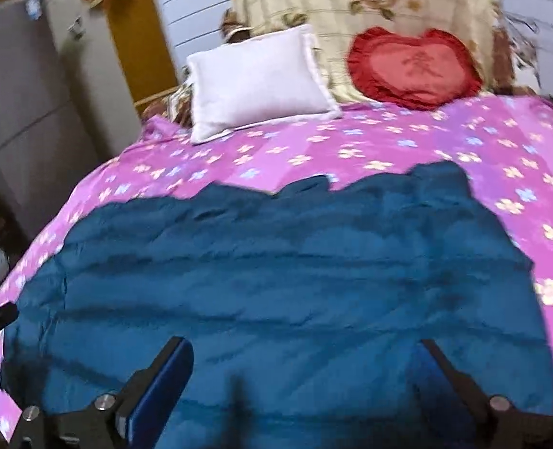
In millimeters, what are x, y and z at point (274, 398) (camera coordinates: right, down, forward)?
(-2, 90, 134)

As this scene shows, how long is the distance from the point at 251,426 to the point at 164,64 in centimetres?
147.2

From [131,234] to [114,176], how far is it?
0.565m

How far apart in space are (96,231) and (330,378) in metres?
0.323

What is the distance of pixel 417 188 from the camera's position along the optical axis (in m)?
0.237

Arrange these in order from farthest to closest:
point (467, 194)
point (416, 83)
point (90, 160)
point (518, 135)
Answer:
1. point (90, 160)
2. point (416, 83)
3. point (518, 135)
4. point (467, 194)

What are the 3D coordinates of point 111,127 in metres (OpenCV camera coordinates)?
(-1.018, -0.623, 1.547)

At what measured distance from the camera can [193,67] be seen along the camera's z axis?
0.876 metres

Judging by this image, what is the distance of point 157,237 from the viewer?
245mm

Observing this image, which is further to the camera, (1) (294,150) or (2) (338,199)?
(1) (294,150)

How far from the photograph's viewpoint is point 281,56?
79.1 cm

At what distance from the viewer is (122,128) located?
1535 mm

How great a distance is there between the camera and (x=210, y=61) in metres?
0.840

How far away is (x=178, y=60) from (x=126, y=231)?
1.245 m

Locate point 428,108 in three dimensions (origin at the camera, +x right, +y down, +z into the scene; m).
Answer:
(0.454, -0.371, 0.768)

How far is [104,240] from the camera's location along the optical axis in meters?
0.275

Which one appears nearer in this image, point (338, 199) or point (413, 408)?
point (413, 408)

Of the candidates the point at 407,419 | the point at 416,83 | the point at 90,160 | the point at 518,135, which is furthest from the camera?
the point at 90,160

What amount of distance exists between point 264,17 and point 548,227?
986mm

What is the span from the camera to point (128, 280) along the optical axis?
21.6 cm

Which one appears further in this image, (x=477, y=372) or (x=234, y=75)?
(x=234, y=75)

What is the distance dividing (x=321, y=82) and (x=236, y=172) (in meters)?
0.450

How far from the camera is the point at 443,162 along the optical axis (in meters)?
0.265
